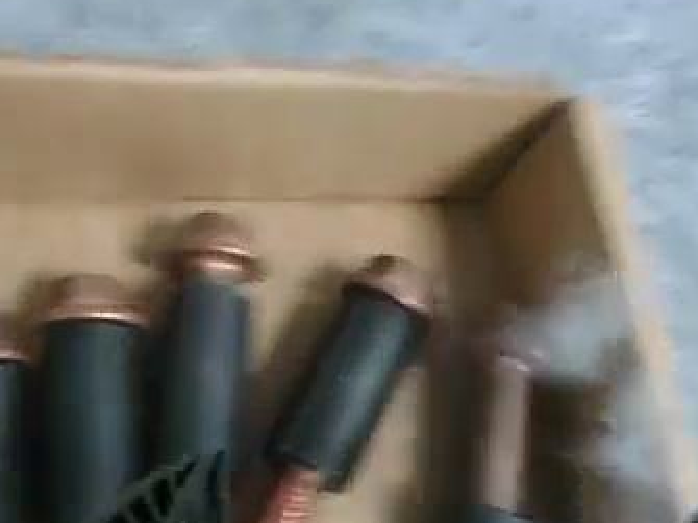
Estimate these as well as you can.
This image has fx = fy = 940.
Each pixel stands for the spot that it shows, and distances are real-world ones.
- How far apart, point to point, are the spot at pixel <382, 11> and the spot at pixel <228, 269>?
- 8.7 cm.
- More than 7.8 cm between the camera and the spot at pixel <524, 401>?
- Yes.
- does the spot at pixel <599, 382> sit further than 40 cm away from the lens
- No.
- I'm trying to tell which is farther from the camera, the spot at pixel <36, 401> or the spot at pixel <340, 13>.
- The spot at pixel <340, 13>.
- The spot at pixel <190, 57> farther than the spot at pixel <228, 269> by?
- 3.6 cm.
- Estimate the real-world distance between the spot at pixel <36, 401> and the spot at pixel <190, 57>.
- 8.9 cm.
